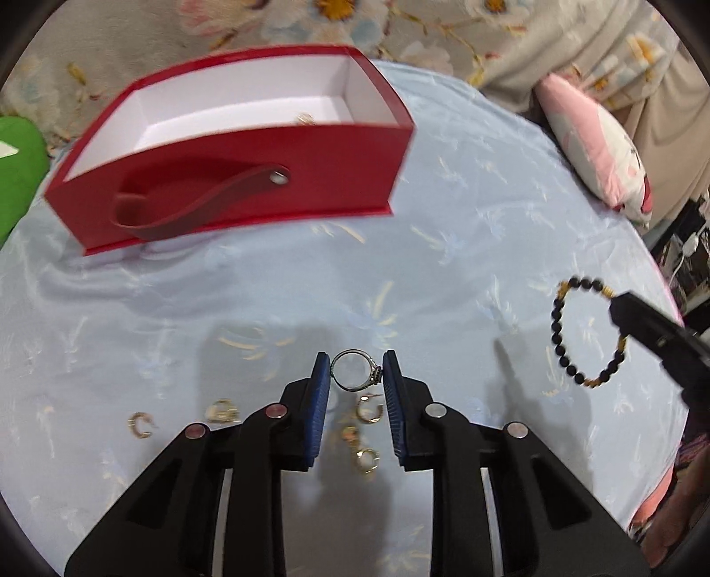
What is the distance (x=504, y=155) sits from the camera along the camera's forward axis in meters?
0.363

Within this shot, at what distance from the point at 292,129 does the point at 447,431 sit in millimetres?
175

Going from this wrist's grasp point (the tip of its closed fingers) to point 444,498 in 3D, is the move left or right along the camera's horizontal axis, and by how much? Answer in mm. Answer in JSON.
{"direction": "right", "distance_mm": 20}

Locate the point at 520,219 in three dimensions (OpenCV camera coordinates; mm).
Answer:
(199, -83, 277)

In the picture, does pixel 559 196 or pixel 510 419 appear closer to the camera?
pixel 510 419

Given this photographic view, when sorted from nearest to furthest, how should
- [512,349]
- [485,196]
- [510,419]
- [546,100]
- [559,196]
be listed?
[510,419] → [512,349] → [485,196] → [559,196] → [546,100]

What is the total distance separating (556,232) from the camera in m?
0.281

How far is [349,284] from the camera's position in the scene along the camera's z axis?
198 mm

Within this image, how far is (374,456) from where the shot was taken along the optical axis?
139mm

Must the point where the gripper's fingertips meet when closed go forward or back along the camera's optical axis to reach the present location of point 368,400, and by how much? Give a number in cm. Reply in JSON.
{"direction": "forward", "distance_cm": 2.7}

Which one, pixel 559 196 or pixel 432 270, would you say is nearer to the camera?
pixel 432 270

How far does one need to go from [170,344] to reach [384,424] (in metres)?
0.152

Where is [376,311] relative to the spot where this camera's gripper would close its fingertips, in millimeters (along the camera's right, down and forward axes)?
(15, -19, 59)

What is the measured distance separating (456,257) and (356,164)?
4.56 inches

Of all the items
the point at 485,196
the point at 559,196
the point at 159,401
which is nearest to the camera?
the point at 159,401

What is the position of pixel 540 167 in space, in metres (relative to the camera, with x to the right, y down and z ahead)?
(0.336, -0.219, 0.376)

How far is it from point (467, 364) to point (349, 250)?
124mm

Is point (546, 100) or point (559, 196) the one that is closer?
point (559, 196)

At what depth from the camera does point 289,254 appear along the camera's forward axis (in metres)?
0.205

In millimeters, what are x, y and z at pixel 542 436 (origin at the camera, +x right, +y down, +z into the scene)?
(144, 114, 150)

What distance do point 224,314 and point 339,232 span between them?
0.112m

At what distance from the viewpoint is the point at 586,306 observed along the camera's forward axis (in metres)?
0.223

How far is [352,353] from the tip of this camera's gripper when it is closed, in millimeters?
41

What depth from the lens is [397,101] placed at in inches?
7.37

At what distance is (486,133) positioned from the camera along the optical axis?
0.388 metres

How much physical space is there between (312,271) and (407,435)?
14.8 cm

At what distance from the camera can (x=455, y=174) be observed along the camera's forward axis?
30.0cm
